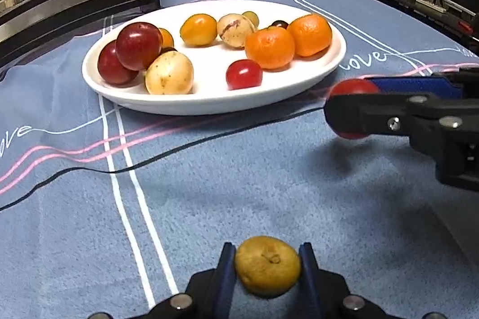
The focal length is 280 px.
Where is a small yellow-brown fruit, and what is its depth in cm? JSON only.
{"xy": [267, 273], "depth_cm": 10.8}
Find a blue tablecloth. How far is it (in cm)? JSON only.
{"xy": [41, 231], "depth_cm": 12.9}
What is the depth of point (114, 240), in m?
0.132
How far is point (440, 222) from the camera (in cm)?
14.4
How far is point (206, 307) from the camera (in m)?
0.079
